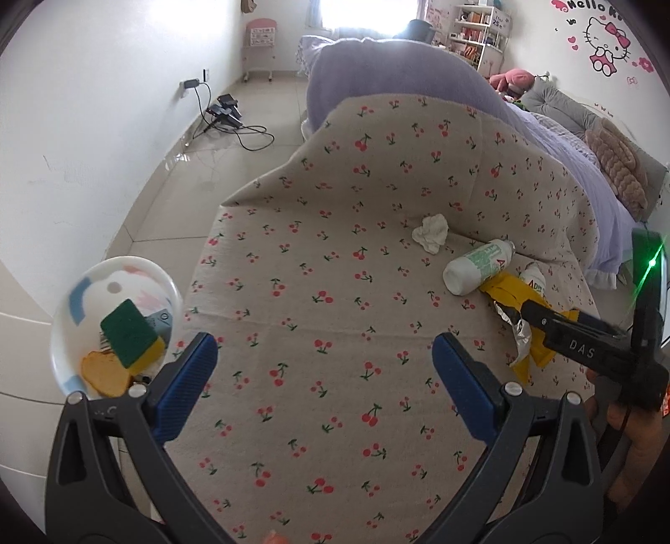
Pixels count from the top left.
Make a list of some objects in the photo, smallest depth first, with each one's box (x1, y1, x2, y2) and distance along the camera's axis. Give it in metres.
- yellow foil packet: [479, 271, 579, 385]; 0.215 m
- green yellow sponge: [100, 299, 165, 375]; 0.216 m
- white bottle: [443, 239, 515, 296]; 0.225 m
- white bottle: [520, 262, 546, 298]; 0.236 m
- crumpled white tissue: [412, 214, 448, 255]; 0.274 m

